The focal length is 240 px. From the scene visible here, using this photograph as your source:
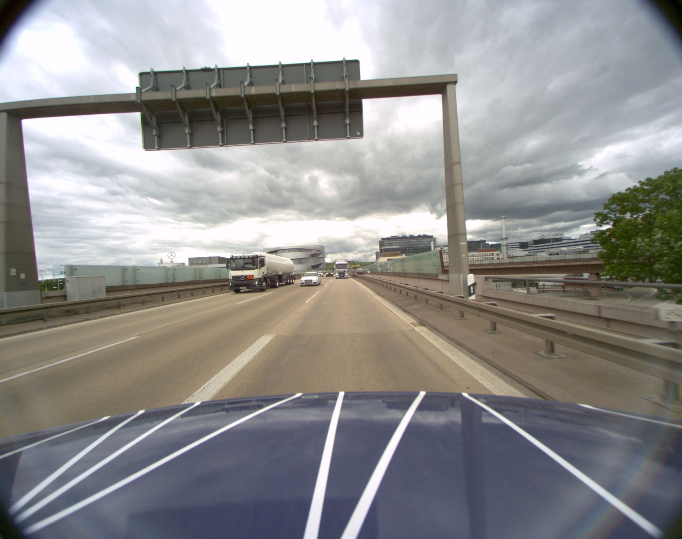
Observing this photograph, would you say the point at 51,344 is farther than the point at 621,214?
No

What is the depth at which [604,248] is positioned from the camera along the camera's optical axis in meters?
25.1

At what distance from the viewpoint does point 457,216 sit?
304 inches

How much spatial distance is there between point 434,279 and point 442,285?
523 mm

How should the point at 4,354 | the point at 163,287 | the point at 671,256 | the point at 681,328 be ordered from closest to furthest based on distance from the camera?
the point at 4,354 < the point at 671,256 < the point at 163,287 < the point at 681,328

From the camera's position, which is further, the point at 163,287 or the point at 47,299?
the point at 163,287

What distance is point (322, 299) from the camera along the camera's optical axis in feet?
45.2

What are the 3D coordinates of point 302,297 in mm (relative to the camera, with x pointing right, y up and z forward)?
(-2467, -1565, 14980)

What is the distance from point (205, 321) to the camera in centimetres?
846

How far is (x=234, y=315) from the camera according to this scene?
9.50 meters

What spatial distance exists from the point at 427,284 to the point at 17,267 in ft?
50.7

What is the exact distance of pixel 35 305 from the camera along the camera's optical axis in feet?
28.1

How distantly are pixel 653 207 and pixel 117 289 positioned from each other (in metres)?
42.4

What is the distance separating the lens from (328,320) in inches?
316

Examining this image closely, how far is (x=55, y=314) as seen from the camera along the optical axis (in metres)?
8.18

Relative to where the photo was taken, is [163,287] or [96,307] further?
[163,287]

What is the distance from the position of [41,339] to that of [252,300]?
8.04 meters

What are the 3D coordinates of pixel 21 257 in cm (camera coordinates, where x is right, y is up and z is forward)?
(-1105, 50, 825)

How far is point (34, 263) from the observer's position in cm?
856

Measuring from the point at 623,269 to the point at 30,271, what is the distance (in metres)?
39.8

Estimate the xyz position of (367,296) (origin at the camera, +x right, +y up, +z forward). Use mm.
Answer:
(1447, -1358, 13523)

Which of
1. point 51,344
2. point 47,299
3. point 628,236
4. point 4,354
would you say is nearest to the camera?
point 4,354

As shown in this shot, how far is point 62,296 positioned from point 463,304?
14.5m
